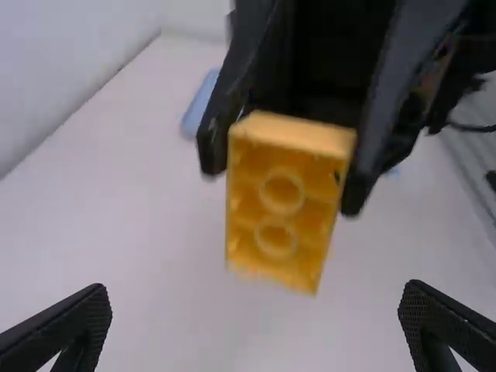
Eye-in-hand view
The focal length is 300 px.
which way in the cam pic up or down so the jaws face the block
up

